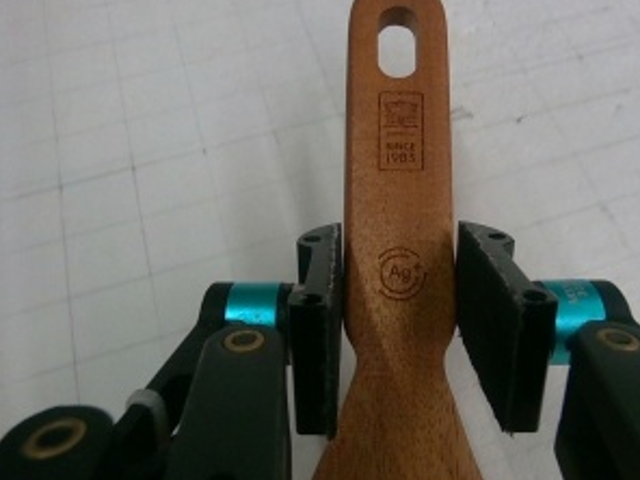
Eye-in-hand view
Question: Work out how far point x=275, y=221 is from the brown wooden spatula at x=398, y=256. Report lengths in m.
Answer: 0.067

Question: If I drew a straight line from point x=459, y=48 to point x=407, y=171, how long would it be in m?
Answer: 0.109

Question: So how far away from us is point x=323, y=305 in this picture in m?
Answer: 0.069

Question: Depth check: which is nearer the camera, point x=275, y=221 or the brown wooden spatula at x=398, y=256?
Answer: brown wooden spatula at x=398, y=256

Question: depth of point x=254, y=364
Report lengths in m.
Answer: 0.063

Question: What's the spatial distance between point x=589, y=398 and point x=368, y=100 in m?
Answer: 0.064

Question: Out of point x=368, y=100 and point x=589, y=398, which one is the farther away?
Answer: point x=368, y=100

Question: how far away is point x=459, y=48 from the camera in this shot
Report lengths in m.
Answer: 0.173

